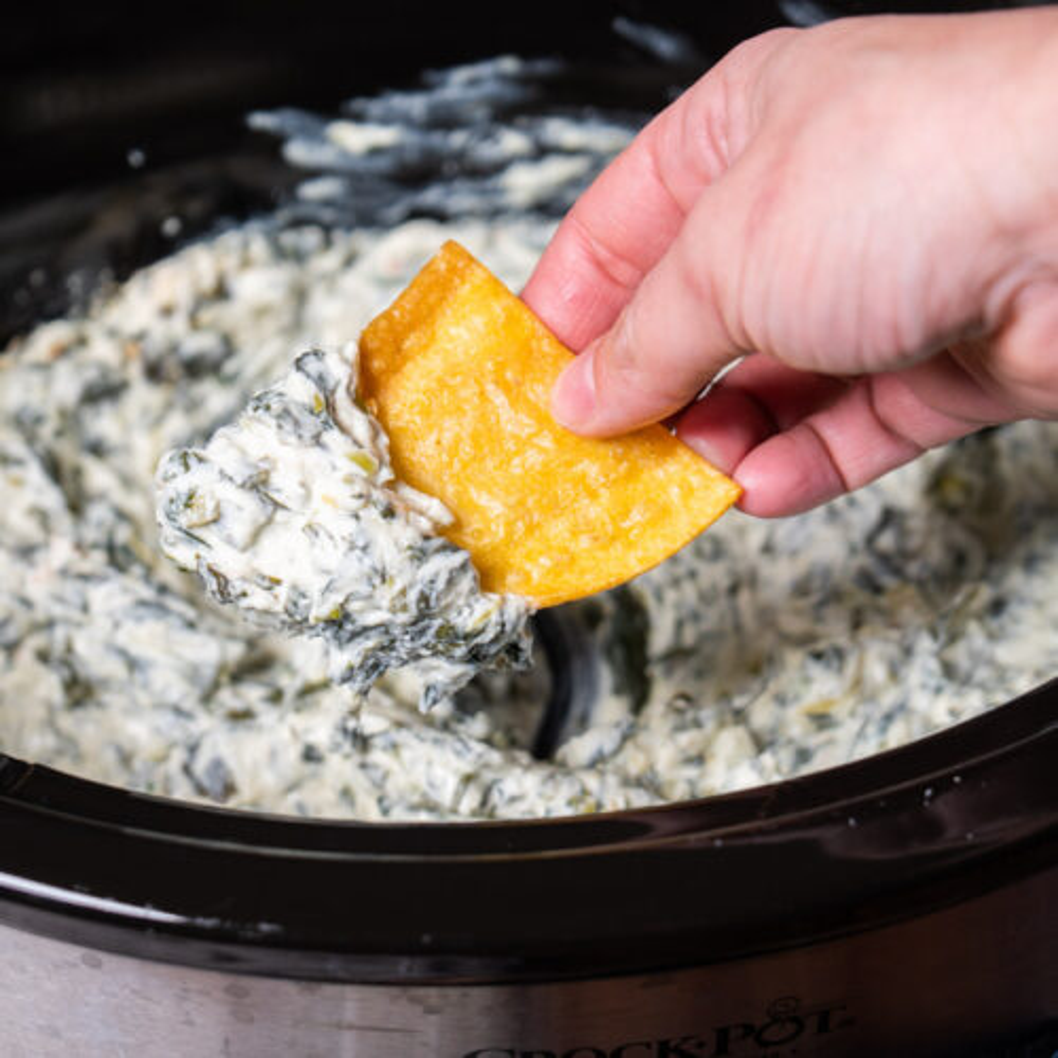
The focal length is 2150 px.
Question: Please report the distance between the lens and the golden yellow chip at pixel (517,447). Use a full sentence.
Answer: From where the picture was taken, the golden yellow chip at pixel (517,447) is about 0.33 metres away.

